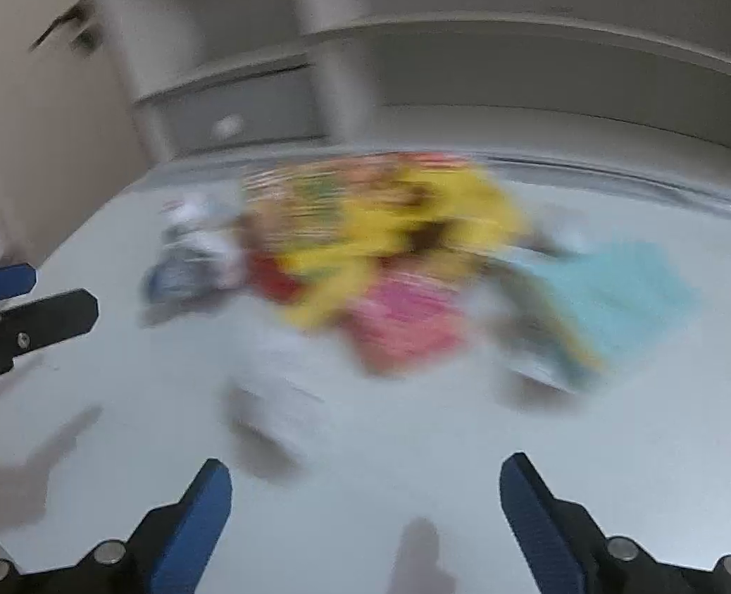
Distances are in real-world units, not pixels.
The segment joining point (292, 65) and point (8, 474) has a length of forty-two centimetres.
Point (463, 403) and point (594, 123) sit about forty centimetres from each other.
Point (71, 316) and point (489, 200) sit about twenty-one centimetres from each other.
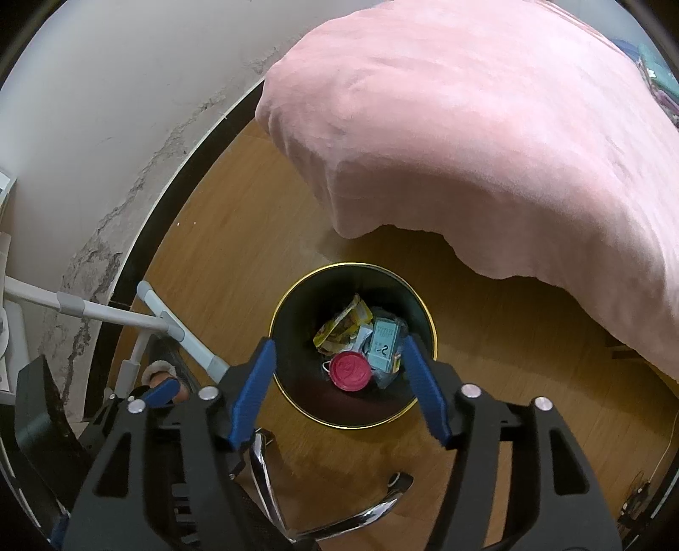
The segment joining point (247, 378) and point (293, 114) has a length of thirty-four centimetres.
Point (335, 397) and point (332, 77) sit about fifty-two centimetres from each other.
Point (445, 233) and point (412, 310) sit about thirteen centimetres from each other.
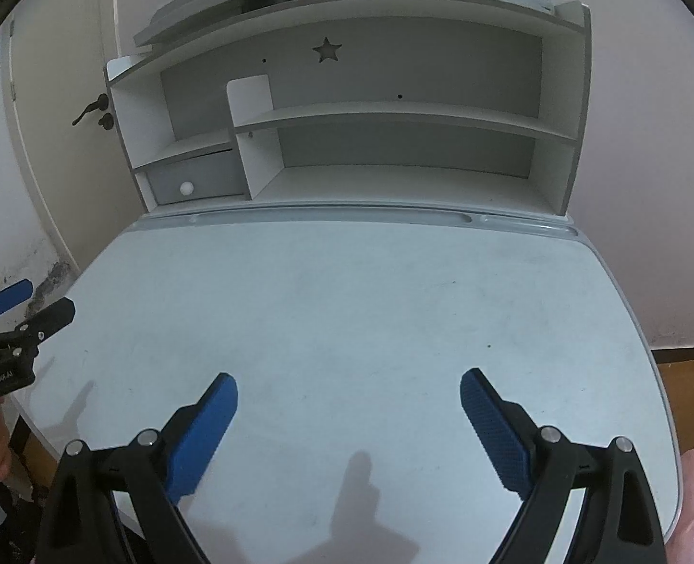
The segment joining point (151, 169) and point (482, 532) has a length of sixty-five centimetres.
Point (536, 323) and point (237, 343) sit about twenty-six centimetres from each other.
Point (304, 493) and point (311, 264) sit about twenty-two centimetres from each other.
